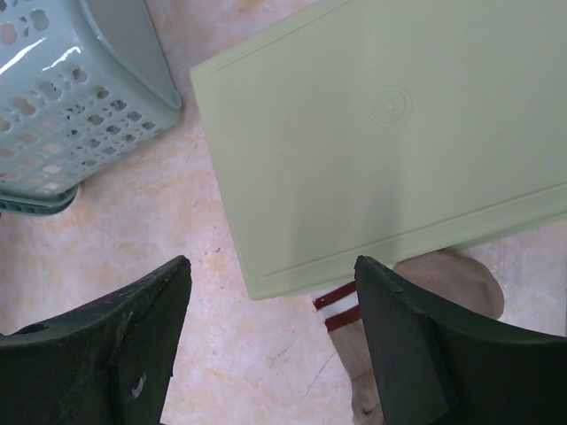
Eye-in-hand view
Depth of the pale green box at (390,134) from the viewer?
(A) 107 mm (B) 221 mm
B
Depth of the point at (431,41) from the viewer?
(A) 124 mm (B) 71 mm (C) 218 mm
C
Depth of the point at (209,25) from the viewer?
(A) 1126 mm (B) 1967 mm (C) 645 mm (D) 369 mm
D
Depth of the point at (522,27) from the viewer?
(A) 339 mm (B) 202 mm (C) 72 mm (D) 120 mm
B
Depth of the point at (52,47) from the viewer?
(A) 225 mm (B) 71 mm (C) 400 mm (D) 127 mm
A
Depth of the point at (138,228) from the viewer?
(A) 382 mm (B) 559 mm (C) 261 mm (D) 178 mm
A
